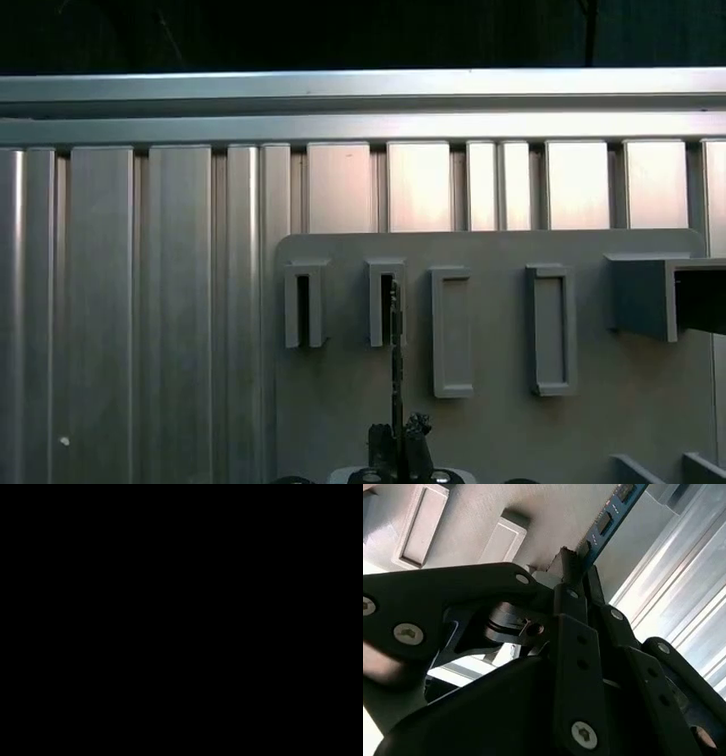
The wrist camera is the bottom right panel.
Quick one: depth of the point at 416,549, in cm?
20.1 cm
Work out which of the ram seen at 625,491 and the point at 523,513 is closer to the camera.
the ram seen at 625,491
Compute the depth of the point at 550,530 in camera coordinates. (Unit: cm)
20.1 cm
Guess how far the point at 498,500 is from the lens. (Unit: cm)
19.1 cm
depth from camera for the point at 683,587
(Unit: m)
0.227 m
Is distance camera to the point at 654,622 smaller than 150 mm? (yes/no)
no
